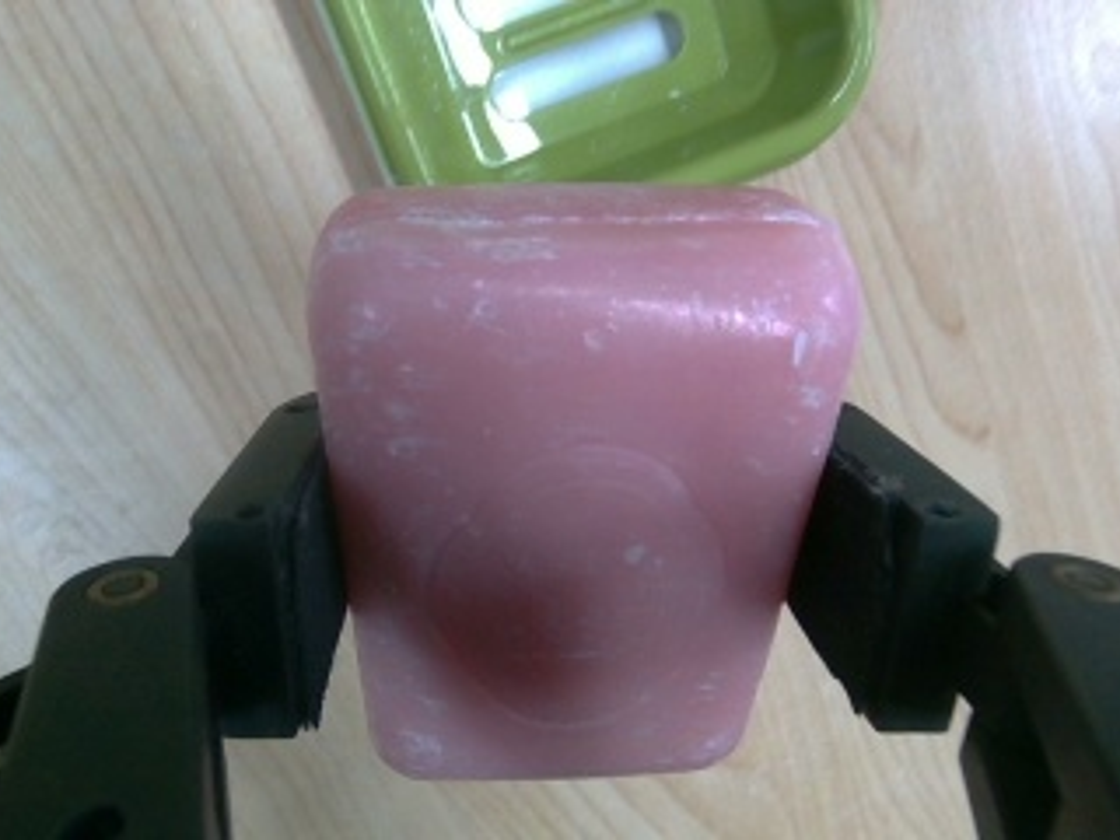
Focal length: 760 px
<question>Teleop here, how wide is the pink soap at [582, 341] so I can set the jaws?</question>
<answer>To grasp the pink soap at [582, 341], the gripper must open about 46 mm.</answer>
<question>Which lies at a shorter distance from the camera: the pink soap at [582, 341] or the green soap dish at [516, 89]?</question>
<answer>Weighing the pink soap at [582, 341] against the green soap dish at [516, 89] for camera distance, the nearer is the pink soap.</answer>
